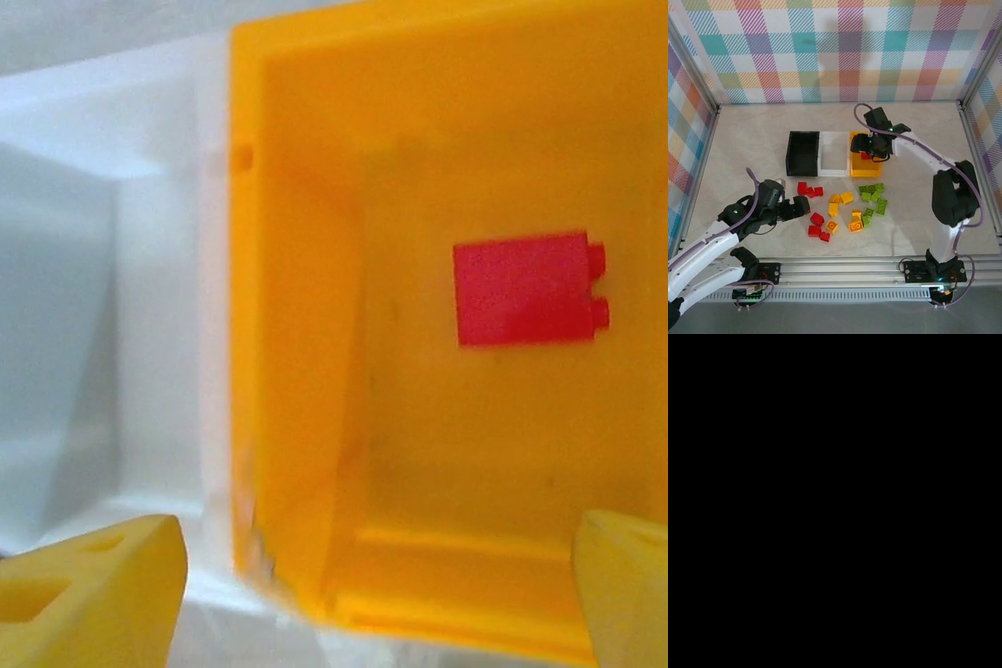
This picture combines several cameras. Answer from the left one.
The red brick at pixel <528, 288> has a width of 4 centimetres.
